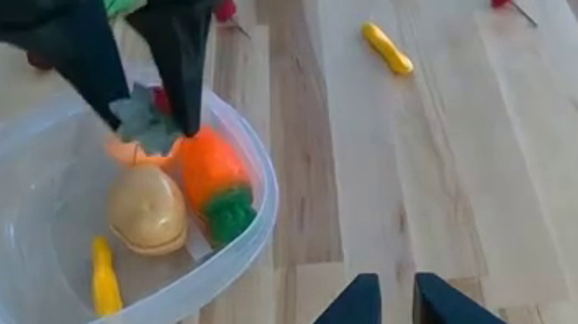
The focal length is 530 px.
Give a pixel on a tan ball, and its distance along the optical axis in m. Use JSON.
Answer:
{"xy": [148, 210], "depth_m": 0.320}

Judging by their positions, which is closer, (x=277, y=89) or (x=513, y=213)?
(x=513, y=213)

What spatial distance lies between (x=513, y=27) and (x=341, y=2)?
0.151 metres

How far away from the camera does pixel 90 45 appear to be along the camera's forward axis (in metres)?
0.252

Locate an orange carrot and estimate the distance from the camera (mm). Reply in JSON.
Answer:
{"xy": [212, 169], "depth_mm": 333}

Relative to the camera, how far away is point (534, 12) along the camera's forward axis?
17.96 inches

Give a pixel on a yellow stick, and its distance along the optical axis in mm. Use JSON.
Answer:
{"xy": [107, 275], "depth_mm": 323}

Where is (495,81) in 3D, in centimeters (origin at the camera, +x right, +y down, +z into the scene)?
(16.4, -6.4, 41.1)

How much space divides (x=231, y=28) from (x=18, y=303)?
268 millimetres

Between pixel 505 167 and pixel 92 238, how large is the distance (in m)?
0.279

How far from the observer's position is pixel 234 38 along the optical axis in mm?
462

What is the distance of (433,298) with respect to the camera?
8.8 cm

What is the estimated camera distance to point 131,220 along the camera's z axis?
1.051 ft

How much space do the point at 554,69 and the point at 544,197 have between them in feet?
0.420

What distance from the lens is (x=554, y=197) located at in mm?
341

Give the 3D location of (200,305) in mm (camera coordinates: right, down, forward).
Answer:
(-50, 83, 310)

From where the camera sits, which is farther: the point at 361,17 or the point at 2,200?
the point at 361,17

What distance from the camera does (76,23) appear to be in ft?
0.773

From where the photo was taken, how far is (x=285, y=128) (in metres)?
0.397

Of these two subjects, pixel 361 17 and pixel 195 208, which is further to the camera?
pixel 361 17
